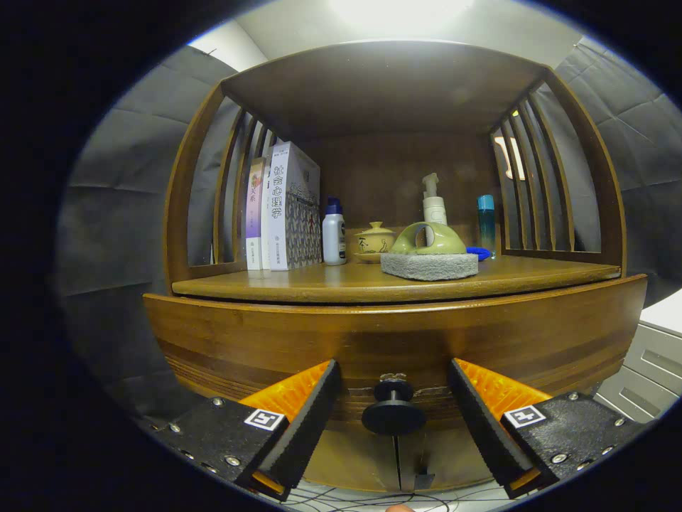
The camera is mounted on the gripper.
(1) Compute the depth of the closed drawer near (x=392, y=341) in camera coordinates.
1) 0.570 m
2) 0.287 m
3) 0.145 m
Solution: 3)
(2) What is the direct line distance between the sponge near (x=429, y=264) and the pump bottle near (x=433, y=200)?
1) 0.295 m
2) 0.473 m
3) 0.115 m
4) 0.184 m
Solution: 1)
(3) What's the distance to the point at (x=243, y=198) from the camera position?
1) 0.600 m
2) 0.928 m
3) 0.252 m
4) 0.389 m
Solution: 4)
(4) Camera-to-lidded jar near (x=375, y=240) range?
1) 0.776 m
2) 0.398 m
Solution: 2)
